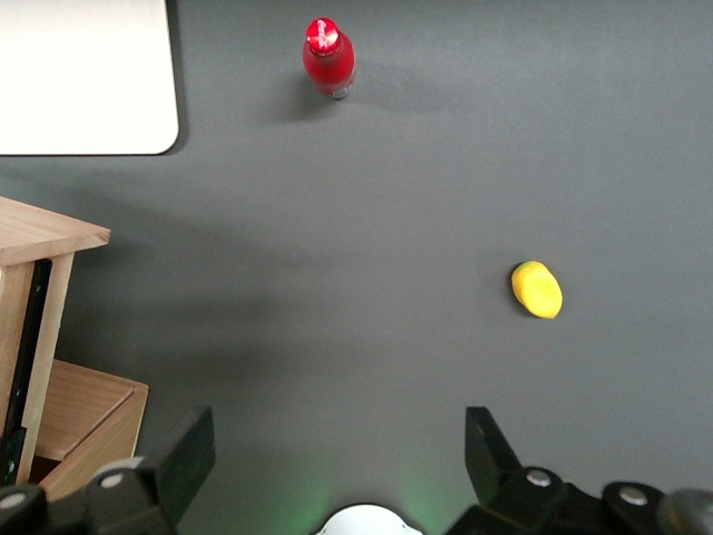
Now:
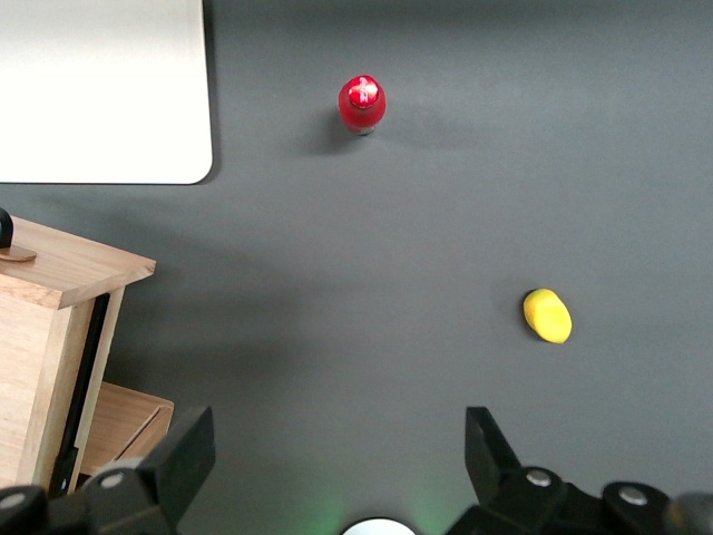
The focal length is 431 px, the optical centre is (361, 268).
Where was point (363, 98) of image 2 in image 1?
[323, 44]
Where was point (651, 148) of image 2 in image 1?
[645, 109]
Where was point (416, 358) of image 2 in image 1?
[399, 336]
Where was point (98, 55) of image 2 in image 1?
[52, 15]
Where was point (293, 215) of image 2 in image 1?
[266, 186]
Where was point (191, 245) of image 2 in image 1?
[159, 220]
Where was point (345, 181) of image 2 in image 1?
[320, 148]
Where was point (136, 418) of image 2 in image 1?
[106, 401]
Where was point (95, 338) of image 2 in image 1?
[37, 308]
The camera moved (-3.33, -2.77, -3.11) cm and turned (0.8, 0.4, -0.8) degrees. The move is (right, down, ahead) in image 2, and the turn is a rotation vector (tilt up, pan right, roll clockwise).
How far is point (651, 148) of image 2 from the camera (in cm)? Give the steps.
Same point in image 1: (645, 109)
Lens distortion: small
Without the rotation = (645, 109) rotated by (-0.8, -0.4, 0.8) degrees = (641, 120)
Disparity in y = 120 − 148 = -28 px
Pixels from centre = 120 − 268 = -148 px
Depth = (focal length × move down − pixels from centre × move ahead) ÷ disparity = (431 × (-2.77) − (-148) × (-3.11)) ÷ (-28) = (-1193.87 − 460.28) ÷ (-28) = -1654.15 ÷ (-28) = 59.1 cm
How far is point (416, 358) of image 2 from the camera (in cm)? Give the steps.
Same point in image 1: (399, 336)
Lens distortion: small
Without the rotation = (399, 336) rotated by (-0.8, -0.4, 0.8) degrees = (395, 343)
Disparity in x = 395 − 416 = -21 px
Pixels from centre = 395 − 361 = 34 px
Depth = (focal length × move right − pixels from centre × move ahead) ÷ disparity = (431 × (-3.33) − 34 × (-3.11)) ÷ (-21) = (-1435.23 − (-105.74)) ÷ (-21) = -1329.49 ÷ (-21) = 63.3 cm
